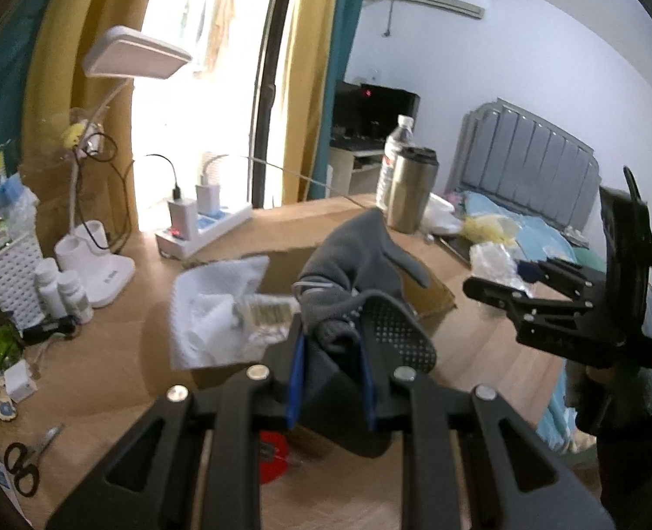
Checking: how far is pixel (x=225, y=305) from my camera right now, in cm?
Around 22.1 cm.

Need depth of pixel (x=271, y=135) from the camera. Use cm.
Around 119.9 cm.

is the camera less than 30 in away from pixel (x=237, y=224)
Yes.

